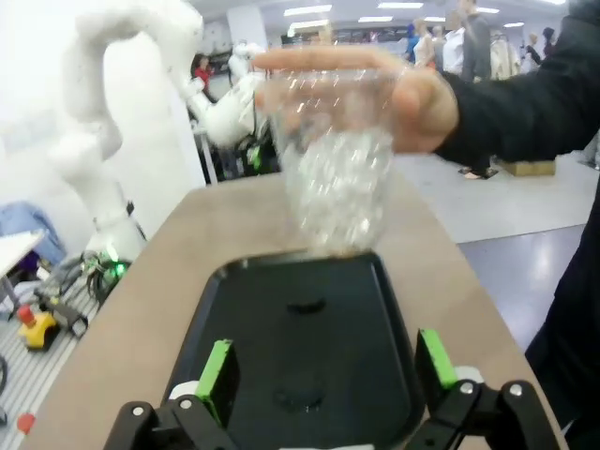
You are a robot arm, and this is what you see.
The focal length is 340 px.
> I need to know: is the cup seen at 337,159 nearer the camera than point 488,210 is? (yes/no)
yes
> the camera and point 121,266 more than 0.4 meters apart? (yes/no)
yes
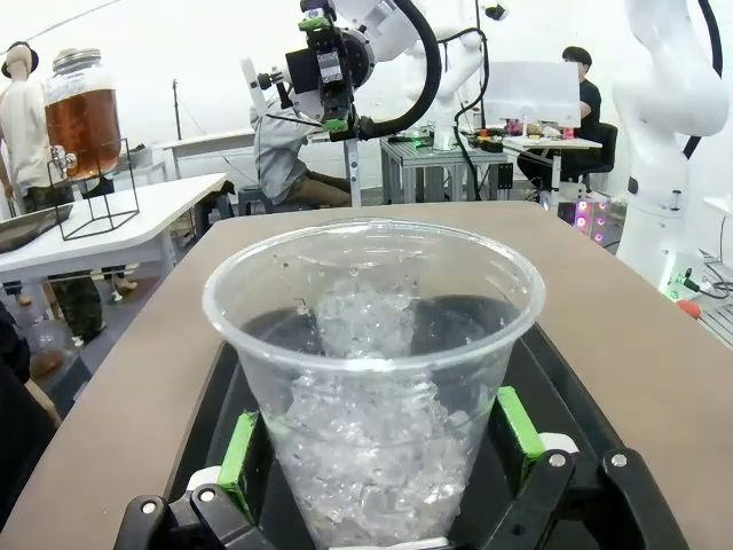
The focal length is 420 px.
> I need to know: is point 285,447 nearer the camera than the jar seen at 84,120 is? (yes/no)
yes
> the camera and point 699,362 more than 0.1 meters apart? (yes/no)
yes
